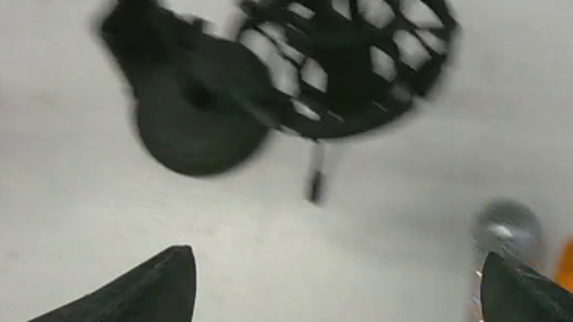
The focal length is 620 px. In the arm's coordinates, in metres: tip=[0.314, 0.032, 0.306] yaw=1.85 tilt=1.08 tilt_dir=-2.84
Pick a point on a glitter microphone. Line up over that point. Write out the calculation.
Glitter microphone: at (504, 230)
Spot straight below the gripper: (361, 298)
Gap right in the picture ≈ 0.098 m
Gap up in the picture ≈ 0.045 m
Picture right, in the arm's axes = (cos(yaw), sin(yaw)) = (cos(1.85), sin(1.85)) = (-0.276, 0.961)
Picture up, in the arm's axes = (-sin(yaw), cos(yaw)) = (-0.961, -0.276)
Move = gap right × picture right + gap up × picture up = 0.098 × (-0.276, 0.961) + 0.045 × (-0.961, -0.276) = (-0.070, 0.082) m
Goal = tip + move = (0.314, 0.032) + (-0.070, 0.082) = (0.244, 0.114) m
Length of the move = √((-0.070)² + 0.082²) = 0.108 m
Lined up already (within 0.02 m)? 0.108 ≥ 0.02, so no
